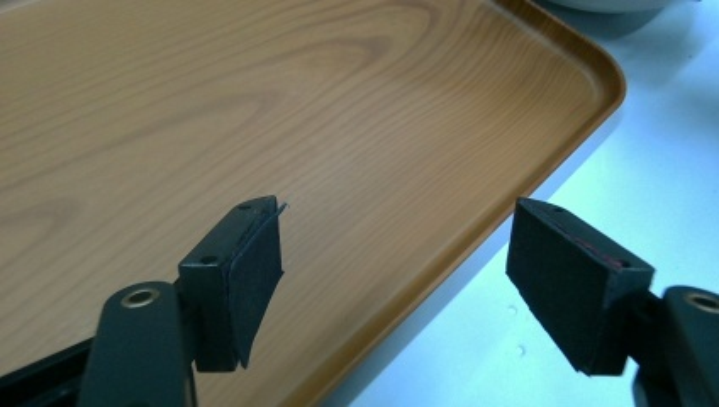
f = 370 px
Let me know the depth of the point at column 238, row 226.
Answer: About 8.2 cm.
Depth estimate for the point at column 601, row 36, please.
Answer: Estimated at 24.1 cm.
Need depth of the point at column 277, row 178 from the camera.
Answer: 16.5 cm from the camera.
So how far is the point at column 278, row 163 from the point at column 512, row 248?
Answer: Just about 11.0 cm.
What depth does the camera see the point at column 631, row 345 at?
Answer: It's about 6.9 cm away.
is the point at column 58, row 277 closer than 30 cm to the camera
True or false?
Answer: true
